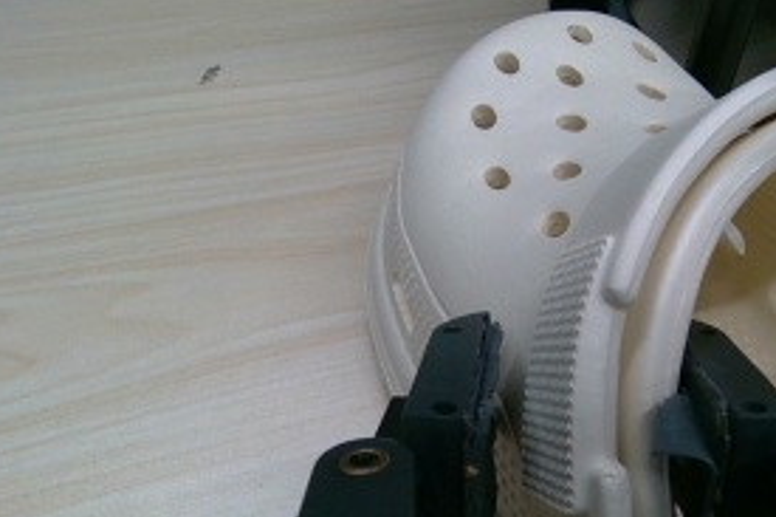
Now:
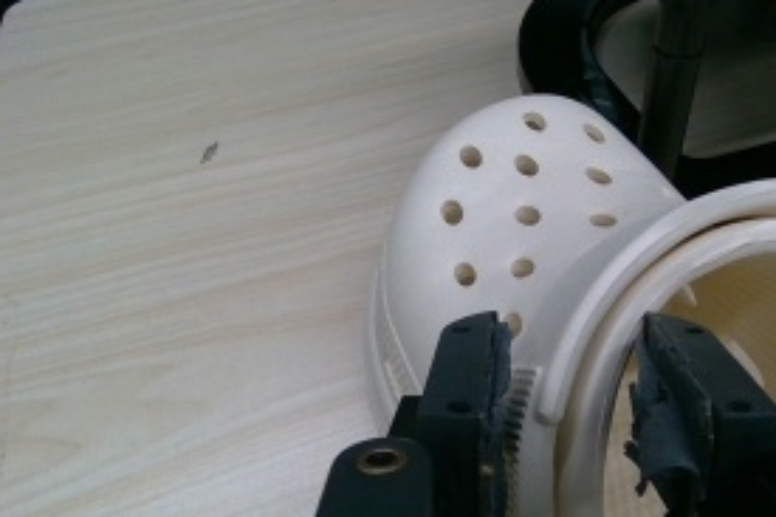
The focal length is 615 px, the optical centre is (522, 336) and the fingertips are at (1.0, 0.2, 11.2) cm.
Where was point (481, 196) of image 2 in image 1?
[518, 102]
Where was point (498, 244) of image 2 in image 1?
[537, 148]
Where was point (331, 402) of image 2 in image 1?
[327, 335]
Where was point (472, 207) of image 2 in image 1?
[508, 112]
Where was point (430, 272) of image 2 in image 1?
[456, 176]
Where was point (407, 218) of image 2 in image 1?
[431, 122]
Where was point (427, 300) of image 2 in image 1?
[451, 205]
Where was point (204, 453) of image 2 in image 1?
[177, 379]
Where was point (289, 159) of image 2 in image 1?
[297, 87]
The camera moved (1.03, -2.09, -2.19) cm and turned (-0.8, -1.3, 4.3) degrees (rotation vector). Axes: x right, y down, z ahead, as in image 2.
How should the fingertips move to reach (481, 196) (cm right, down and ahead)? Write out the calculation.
Same point in image 1: (518, 102)
Lens distortion: small
Without the rotation = (518, 102) rotated by (0.8, 1.3, -4.3) degrees = (514, 93)
Disparity in y = 93 - 196 = -103 px
Pixels from centre = 93 - 336 = -243 px
Depth = (focal length * move down - pixels from centre * move ahead) / disparity = (615 * (-2.09) - (-243) * (-2.19)) / (-103) = (-1285.35 - 532.17) / (-103) = -1817.52 / (-103) = 17.6 cm
Right of the camera = (x - centre x) * depth / focal length = (481 - 522) * 17.6 / 615 = -1.2 cm
Down from the camera = (y - centre y) * depth / focal length = (196 - 336) * 17.6 / 615 = -4.0 cm
From the fingertips = (right, down, depth) - fingertips = (-1.2, -4.0, 17.6) - (1.0, 0.2, 11.2) = (-2.2, -4.2, 6.4) cm
Between the fingers? no
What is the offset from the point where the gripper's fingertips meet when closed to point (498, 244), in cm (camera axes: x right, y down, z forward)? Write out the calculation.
Same point in image 1: (537, 148)
Lens distortion: small
Without the rotation = (537, 148) rotated by (0.8, 1.3, -4.3) degrees = (537, 137)
Disparity in y = 137 - 244 = -107 px
Pixels from centre = 137 - 336 = -199 px
Depth = (focal length * move down - pixels from centre * move ahead) / disparity = (615 * (-2.09) - (-199) * (-2.19)) / (-107) = (-1285.35 - 435.81) / (-107) = -1721.16 / (-107) = 16.1 cm
Right of the camera = (x - centre x) * depth / focal length = (498 - 522) * 16.1 / 615 = -0.6 cm
Down from the camera = (y - centre y) * depth / focal length = (244 - 336) * 16.1 / 615 = -2.4 cm
From the fingertips = (right, down, depth) - fingertips = (-0.6, -2.4, 16.1) - (1.0, 0.2, 11.2) = (-1.6, -2.6, 4.9) cm
Between the fingers? no
